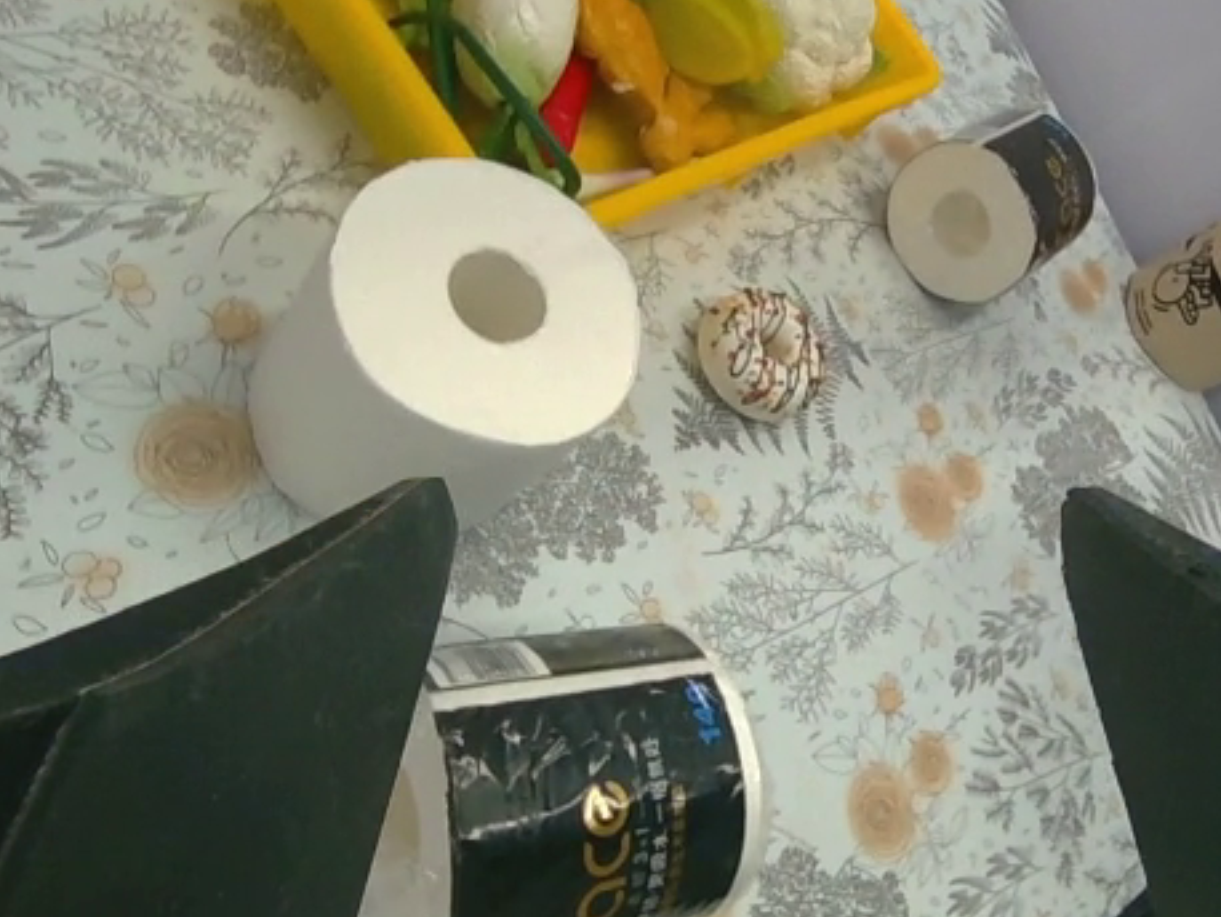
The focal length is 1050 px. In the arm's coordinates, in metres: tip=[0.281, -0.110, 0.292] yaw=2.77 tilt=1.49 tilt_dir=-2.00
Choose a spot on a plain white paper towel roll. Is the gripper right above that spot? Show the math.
Plain white paper towel roll: at (454, 342)
Going straight down, the gripper lands at: (260, 819)
Gap right in the picture ~ 0.000 m
Gap up in the picture ~ 0.124 m
Picture right, in the arm's axes = (cos(yaw), sin(yaw)) = (cos(2.77), sin(2.77)) = (-0.932, 0.363)
Picture up, in the arm's axes = (-sin(yaw), cos(yaw)) = (-0.363, -0.932)
Move = gap right * picture right + gap up * picture up = 0.000 * (-0.932, 0.363) + 0.124 * (-0.363, -0.932) = (-0.045, -0.116) m
New position = tip + move = (0.281, -0.110) + (-0.045, -0.116) = (0.236, -0.226) m
Distance to move = sqrt((-0.045)**2 + (-0.116)**2) = 0.124 m
Lined up (within 0.02 m)? 0.124 >= 0.02, so no
